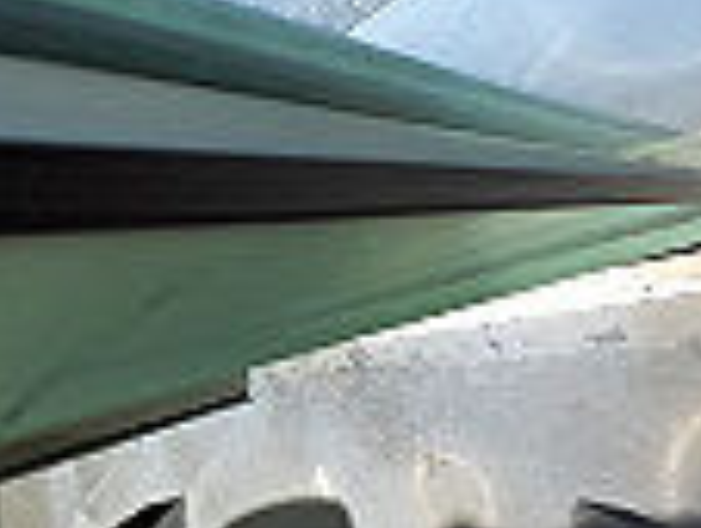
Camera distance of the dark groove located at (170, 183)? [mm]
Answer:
128mm
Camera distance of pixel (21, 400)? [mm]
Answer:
119mm
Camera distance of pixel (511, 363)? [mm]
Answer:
1068mm
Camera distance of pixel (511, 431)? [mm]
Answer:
1059mm
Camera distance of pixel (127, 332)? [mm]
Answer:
140mm
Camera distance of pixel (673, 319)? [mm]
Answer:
926mm
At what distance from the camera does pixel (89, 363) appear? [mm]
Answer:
132mm
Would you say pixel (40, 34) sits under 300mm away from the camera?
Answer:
yes
